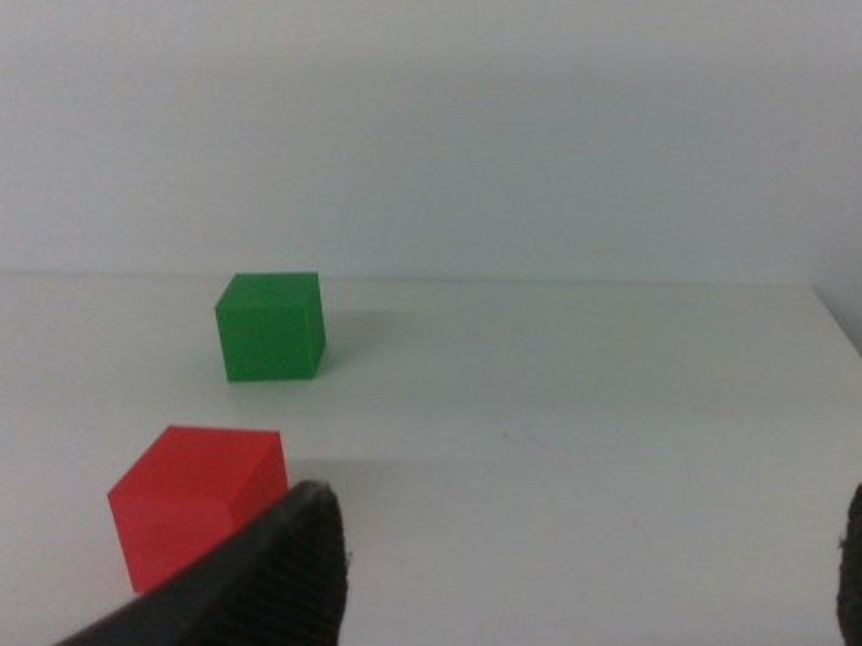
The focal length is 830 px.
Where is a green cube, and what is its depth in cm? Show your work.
Position in the image: (271, 326)
Edge pixels: (269, 273), (269, 381)
Size in pixels = 381 - 273 = 108 px
True size ≈ 6.9 cm
Distance from the camera = focal length · true size / size in pixels = 830 · 6.9 / 108 = 53.0 cm
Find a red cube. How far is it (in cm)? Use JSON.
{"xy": [198, 506], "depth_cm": 33.1}
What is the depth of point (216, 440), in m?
0.366
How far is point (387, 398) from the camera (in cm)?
49.3
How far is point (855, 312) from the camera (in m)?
0.677
